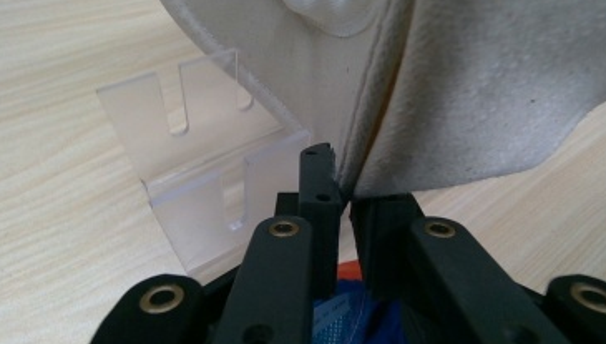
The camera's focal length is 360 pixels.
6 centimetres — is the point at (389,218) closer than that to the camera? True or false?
false
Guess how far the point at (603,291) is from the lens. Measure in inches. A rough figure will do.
2
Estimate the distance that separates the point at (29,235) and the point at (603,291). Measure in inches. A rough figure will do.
9
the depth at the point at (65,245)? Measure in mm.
184
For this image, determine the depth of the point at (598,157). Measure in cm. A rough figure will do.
24
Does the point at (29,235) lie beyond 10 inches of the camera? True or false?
false
